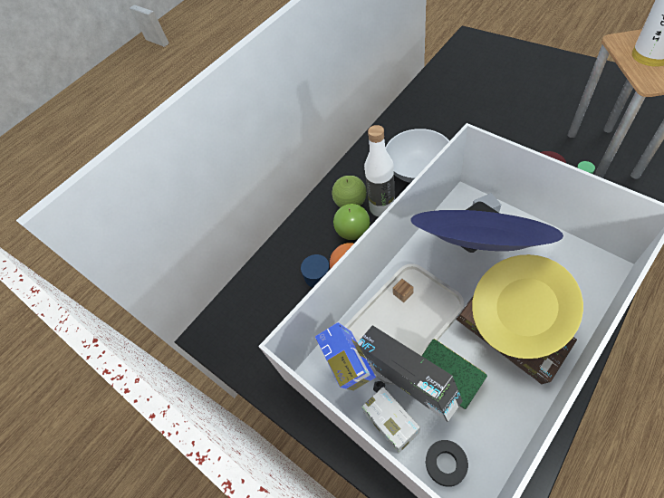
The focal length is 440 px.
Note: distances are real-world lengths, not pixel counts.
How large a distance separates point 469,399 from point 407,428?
0.376 feet

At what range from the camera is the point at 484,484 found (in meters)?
0.689

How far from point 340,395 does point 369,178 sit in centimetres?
43.1

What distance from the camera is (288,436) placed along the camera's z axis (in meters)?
1.435

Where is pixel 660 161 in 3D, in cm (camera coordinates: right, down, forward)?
(73.9, -19.7, 97.8)

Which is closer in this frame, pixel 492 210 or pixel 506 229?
pixel 506 229

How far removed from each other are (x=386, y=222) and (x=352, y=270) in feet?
0.357

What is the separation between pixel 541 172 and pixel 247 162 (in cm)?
64.3

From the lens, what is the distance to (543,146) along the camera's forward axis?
105.3cm

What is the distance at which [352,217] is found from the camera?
3.047 feet

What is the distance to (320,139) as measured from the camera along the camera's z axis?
125.9 centimetres

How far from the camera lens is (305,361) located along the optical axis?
0.843 metres

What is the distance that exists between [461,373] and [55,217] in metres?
0.720

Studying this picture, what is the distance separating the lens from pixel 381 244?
85.5 centimetres

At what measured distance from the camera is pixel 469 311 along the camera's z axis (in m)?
0.761

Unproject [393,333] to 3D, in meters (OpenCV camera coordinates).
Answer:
(0.118, 0.162, 0.844)

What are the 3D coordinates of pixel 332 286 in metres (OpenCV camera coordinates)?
(0.002, 0.066, 0.778)

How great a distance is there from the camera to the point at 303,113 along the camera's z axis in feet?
3.749

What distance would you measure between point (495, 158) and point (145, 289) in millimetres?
794
